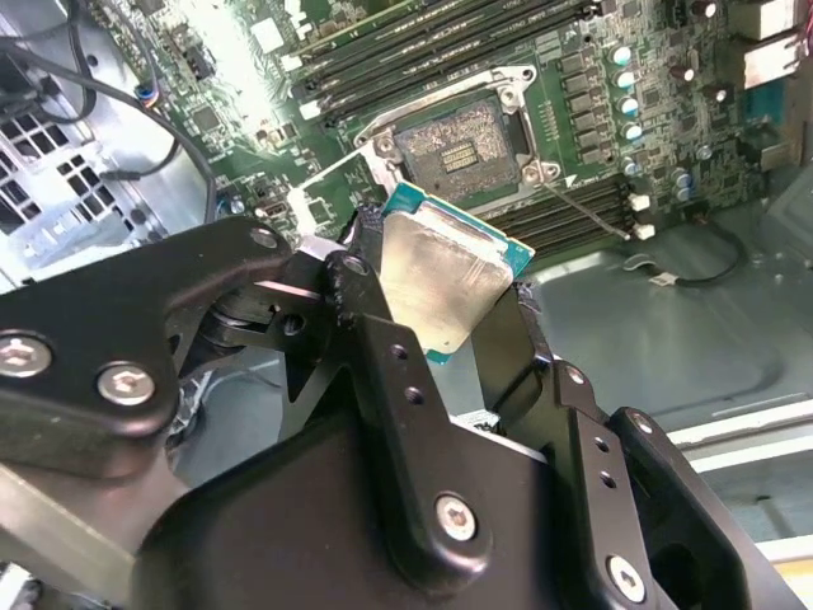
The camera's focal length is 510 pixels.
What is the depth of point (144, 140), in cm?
29.5
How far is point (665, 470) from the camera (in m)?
0.097
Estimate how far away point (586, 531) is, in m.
0.071
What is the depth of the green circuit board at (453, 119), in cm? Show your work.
True size ≈ 32.4 cm
Edges: (173, 119), (799, 119)
Apparent size = 799 − 173 = 626 px
Depth = focal length × true size ÷ apparent size = 510 × 32.4 ÷ 626 = 26.4 cm
